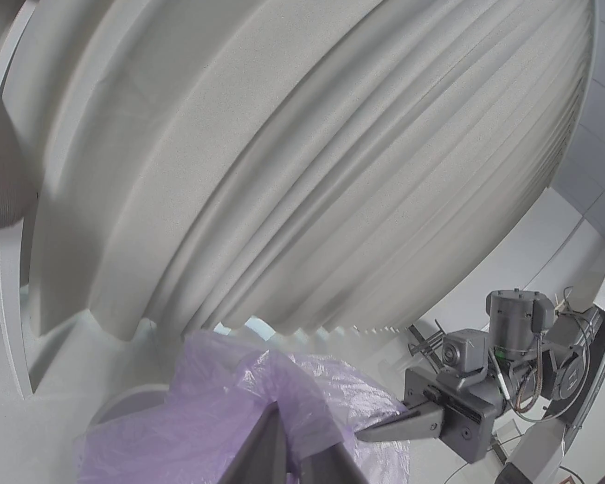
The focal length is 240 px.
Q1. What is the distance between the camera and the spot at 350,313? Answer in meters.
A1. Roughly 1.228m.

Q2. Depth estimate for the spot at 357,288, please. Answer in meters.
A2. That's 1.025m.

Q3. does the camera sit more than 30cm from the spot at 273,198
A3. Yep

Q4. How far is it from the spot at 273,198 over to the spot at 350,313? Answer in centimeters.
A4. My estimate is 95.7cm.

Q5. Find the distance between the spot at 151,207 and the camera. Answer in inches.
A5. That's 14.8in.

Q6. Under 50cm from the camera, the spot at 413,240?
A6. Nope

